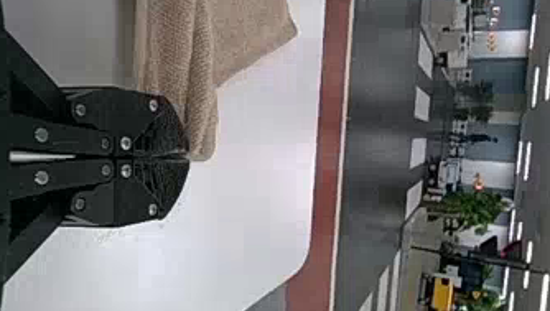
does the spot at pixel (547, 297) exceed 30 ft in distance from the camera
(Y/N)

N

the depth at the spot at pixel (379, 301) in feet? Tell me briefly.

Estimated at 16.1 ft.

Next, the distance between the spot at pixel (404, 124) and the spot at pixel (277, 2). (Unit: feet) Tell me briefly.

They're about 17.9 ft apart.

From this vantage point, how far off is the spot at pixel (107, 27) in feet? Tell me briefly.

Roughly 0.8 ft from the viewpoint.

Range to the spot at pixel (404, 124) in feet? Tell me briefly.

Somewhere near 17.9 ft.

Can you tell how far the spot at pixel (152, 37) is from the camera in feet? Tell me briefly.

It's about 0.9 ft away.

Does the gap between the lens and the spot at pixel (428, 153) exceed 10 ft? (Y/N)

Y

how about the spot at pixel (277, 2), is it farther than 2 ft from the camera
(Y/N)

N

